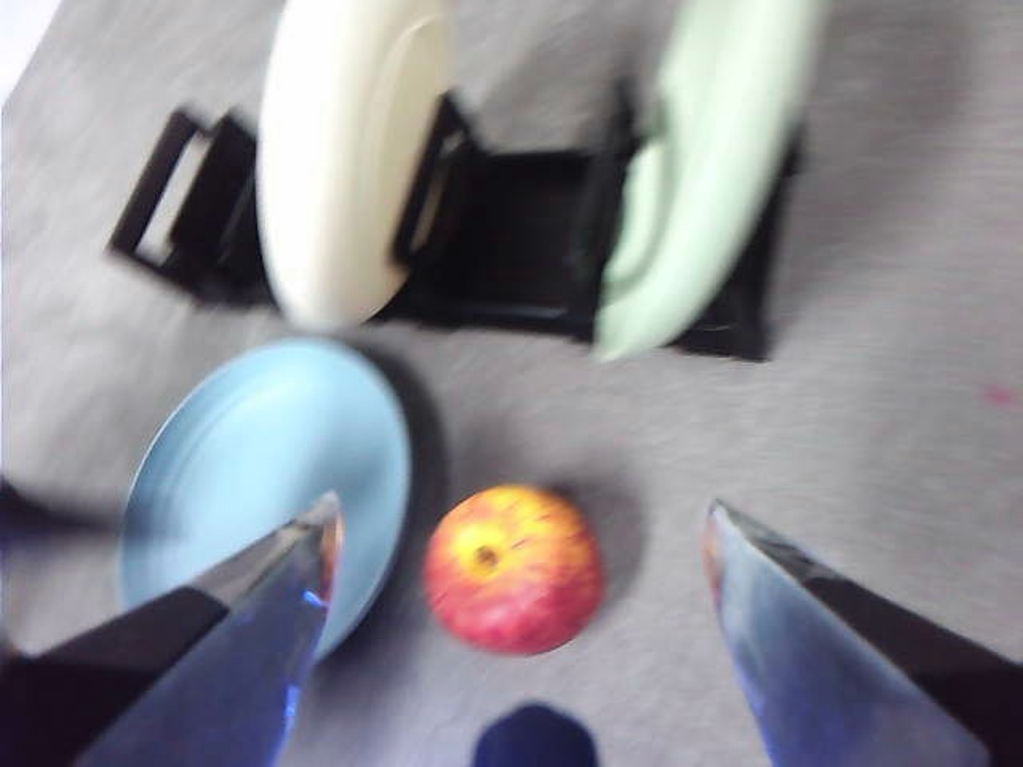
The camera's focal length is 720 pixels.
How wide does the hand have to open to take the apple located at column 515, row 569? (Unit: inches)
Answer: I'd estimate 3.0 inches.
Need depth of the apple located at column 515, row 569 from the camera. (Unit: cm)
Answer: It's roughly 28.2 centimeters from the lens.
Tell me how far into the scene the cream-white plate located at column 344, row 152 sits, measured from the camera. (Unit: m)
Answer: Somewhere near 0.285 meters.
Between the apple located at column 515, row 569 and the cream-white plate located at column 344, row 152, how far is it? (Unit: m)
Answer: 0.178 meters or so.
